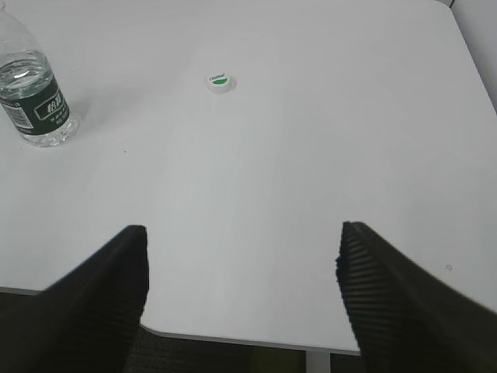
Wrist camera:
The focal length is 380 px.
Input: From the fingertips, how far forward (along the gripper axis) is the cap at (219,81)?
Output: Along the gripper's pointing direction, the cap at (219,81) lies ahead of the fingertips by 408 millimeters.
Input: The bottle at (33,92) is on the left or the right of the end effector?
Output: In this image, the bottle at (33,92) sits on the gripper's left.
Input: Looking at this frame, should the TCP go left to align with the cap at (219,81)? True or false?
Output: True.
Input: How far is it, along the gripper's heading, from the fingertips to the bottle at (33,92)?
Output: The bottle at (33,92) lies ahead of the gripper tips, along the gripper axis, by 284 millimeters.
